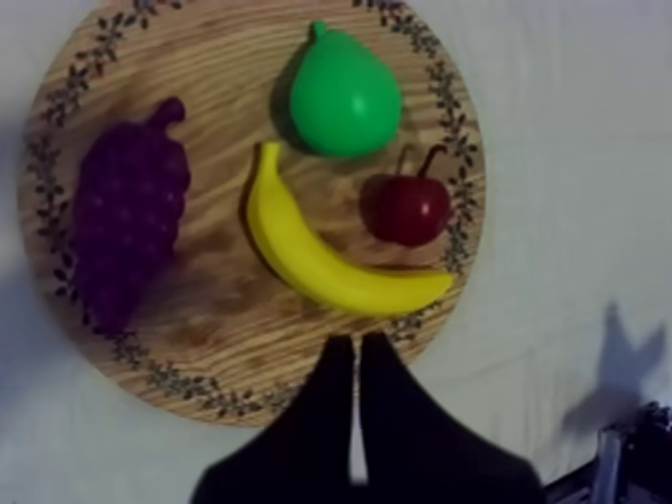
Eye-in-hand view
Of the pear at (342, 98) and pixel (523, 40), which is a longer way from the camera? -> pixel (523, 40)
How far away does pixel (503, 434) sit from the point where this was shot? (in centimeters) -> 43.2
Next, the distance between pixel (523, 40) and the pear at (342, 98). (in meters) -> 0.223
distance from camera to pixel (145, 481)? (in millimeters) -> 327
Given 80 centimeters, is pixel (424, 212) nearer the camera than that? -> yes
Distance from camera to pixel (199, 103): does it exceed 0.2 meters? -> yes
